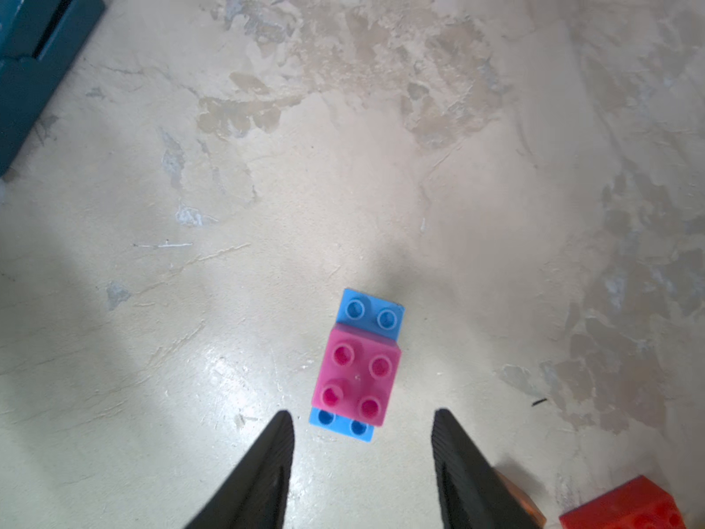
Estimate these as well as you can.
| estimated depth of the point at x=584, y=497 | 19.7 cm |
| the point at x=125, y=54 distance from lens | 21.7 cm |
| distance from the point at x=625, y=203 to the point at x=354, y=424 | 23.3 cm |
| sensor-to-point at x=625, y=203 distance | 20.5 cm |
